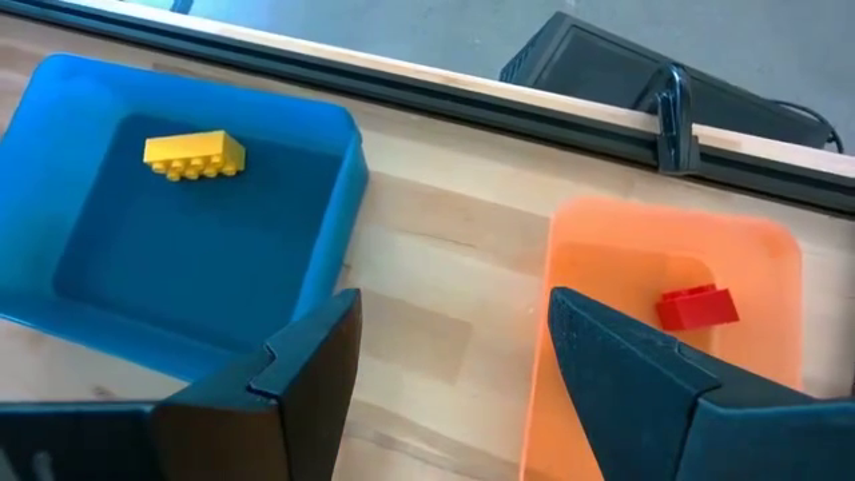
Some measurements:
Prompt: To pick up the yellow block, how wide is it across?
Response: Looks like 36 mm.

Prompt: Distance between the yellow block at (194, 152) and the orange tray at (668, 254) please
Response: Roughly 343 mm.

